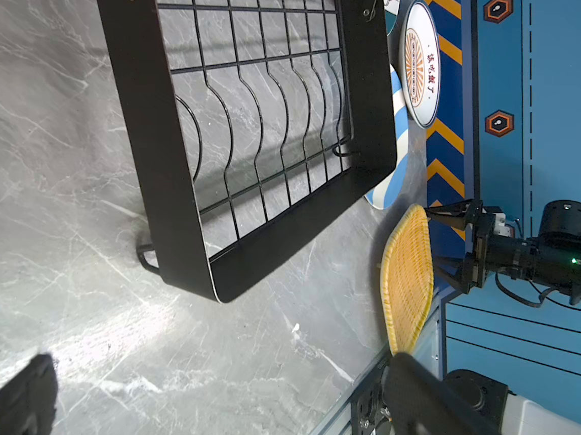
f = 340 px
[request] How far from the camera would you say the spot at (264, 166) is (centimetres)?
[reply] About 31.4cm.
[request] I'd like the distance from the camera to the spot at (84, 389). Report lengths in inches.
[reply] The camera is 7.7in from the spot at (84, 389).
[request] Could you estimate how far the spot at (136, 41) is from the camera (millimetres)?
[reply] It's roughly 146mm from the lens.
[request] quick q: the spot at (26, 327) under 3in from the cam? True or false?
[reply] false
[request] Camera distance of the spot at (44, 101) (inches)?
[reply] Roughly 6.2in.
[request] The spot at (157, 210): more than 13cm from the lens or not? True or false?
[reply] true
